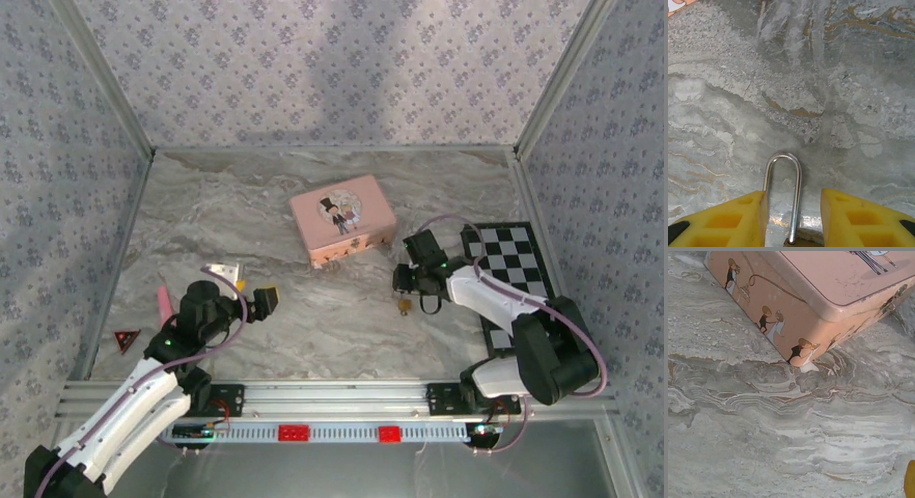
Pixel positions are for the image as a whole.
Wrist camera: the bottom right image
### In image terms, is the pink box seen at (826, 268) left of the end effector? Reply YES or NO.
NO

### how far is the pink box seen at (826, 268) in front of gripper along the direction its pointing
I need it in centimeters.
Around 17.5 centimeters

